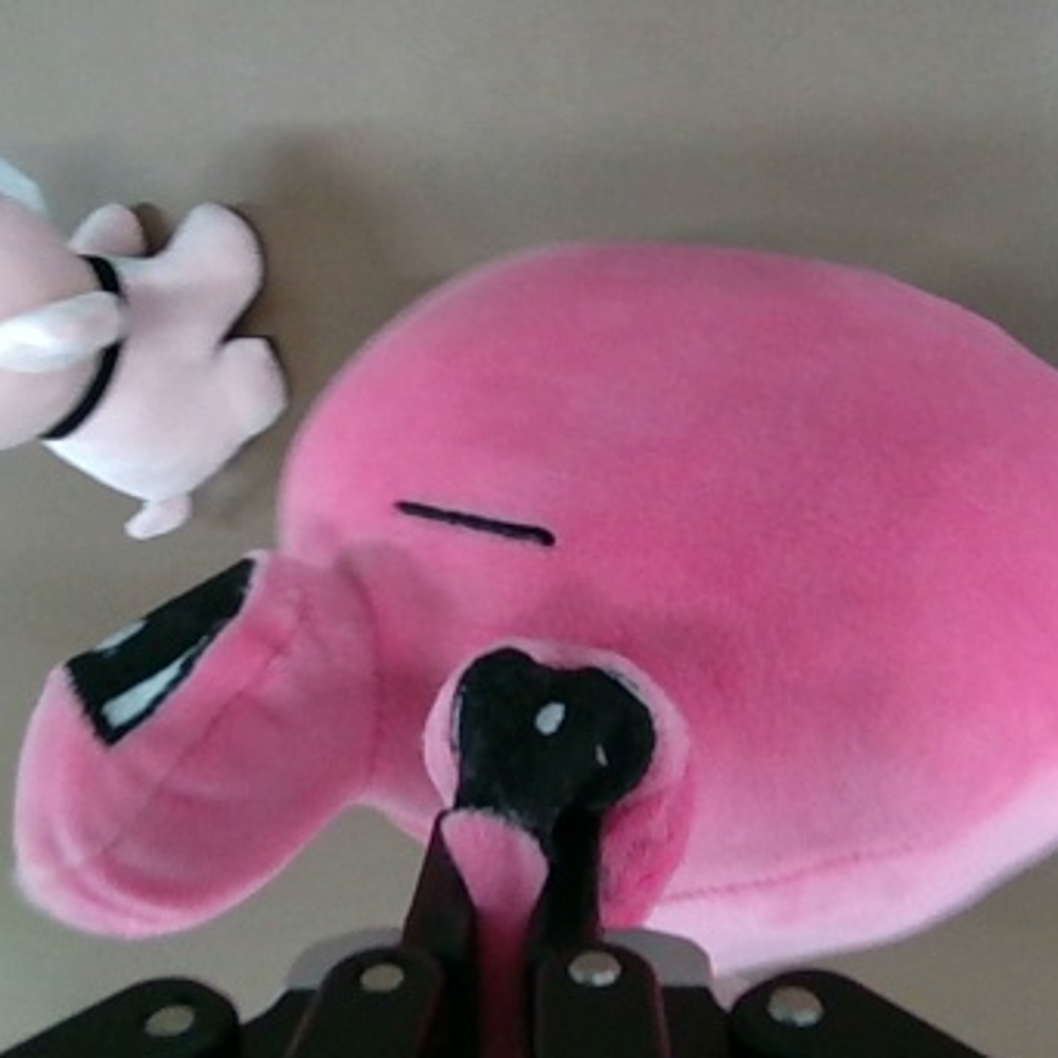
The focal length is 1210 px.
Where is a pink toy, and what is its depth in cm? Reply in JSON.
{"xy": [780, 494], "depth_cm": 20.4}
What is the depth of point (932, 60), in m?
0.374
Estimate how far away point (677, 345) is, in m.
0.224
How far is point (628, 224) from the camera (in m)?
0.432
